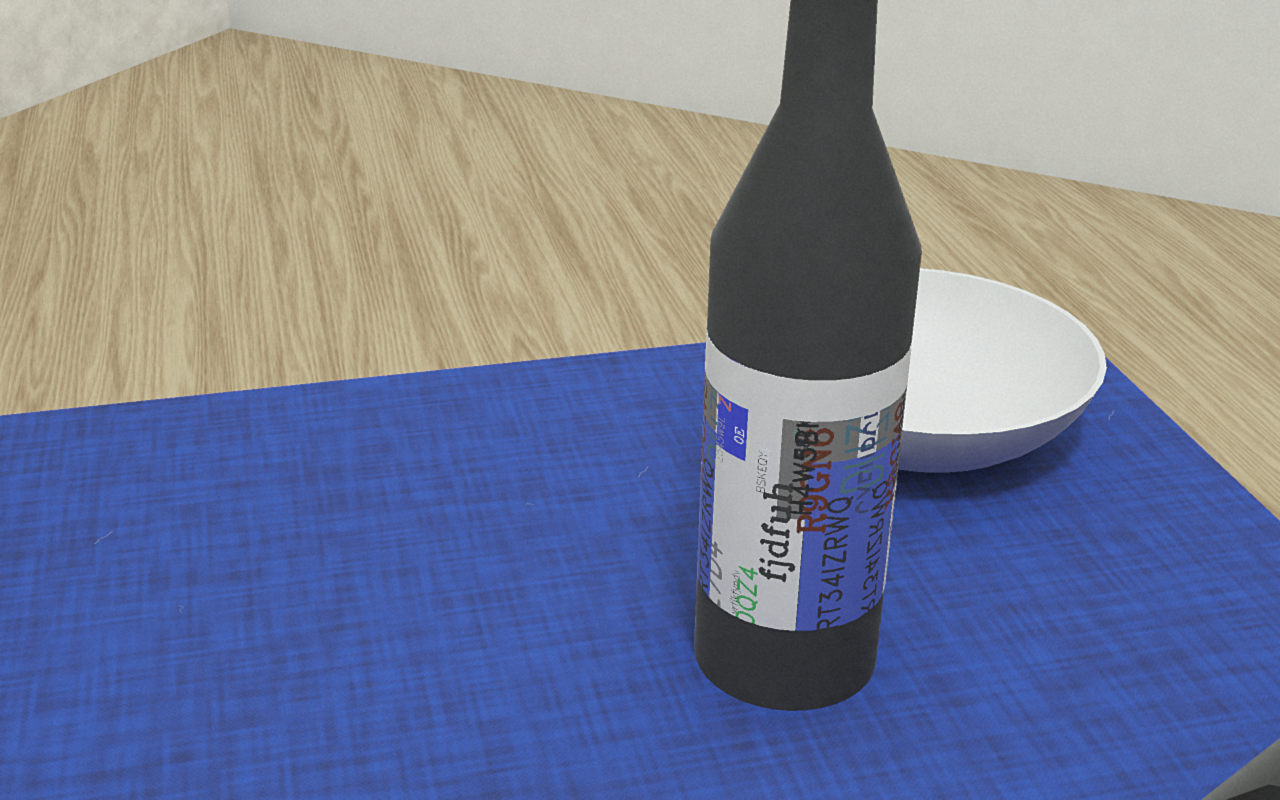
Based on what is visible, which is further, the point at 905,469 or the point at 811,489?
the point at 905,469

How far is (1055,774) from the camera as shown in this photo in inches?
23.93

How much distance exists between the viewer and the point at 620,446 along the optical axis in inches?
31.94

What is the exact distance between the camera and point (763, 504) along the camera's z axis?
0.59 metres

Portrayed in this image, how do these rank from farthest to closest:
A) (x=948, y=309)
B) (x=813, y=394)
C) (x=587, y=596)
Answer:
(x=948, y=309) → (x=587, y=596) → (x=813, y=394)

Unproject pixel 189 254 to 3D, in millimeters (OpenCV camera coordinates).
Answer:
(-741, -239, 2637)

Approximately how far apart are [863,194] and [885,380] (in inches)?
2.77

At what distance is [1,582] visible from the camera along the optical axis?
27.69 inches

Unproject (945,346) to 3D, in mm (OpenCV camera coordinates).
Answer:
(167, -29, 876)

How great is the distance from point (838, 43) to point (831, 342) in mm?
101

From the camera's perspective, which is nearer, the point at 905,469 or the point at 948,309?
the point at 905,469

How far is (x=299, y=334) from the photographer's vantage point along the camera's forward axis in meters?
2.39

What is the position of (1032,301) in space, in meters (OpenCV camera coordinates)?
(0.210, -0.053, 0.856)

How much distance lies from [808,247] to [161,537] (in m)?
0.35

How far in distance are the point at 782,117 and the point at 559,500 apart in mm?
277

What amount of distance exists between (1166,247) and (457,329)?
1.22m

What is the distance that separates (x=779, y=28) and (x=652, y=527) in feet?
8.23

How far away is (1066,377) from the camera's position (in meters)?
0.82

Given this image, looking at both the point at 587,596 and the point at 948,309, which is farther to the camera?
the point at 948,309

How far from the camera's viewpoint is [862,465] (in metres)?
0.59

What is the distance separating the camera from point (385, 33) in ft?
11.62

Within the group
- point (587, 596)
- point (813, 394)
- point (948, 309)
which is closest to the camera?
point (813, 394)

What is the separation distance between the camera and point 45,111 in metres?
3.22
